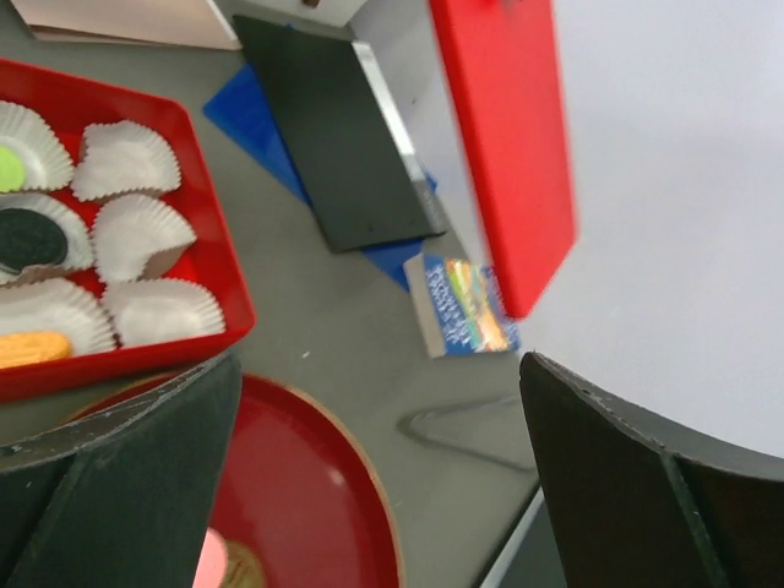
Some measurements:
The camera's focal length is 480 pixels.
<question>If you had to point to where the orange cookie at x=39, y=346 isn't, would you point right or left of centre?</question>
<answer>Right.</answer>
<question>If a hand at the photo's centre retreats from the orange cookie at x=39, y=346, does it go right or left?</question>
<answer>Right.</answer>
<question>If you pull the black cookie at x=33, y=239 toward the centre of the photo, on which side of it are you, left or right?</question>
<answer>Right.</answer>
